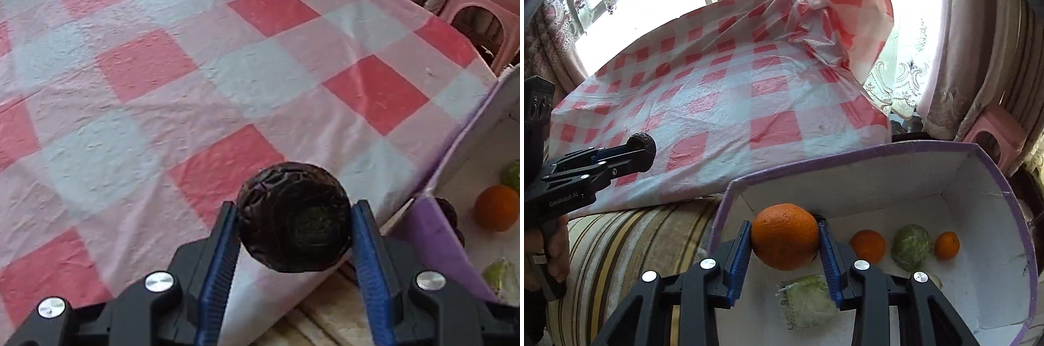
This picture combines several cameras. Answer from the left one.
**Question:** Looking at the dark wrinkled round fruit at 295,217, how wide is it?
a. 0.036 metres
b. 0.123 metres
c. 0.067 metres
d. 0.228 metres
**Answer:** a

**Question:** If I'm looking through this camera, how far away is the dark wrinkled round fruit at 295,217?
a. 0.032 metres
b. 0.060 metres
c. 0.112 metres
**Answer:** c

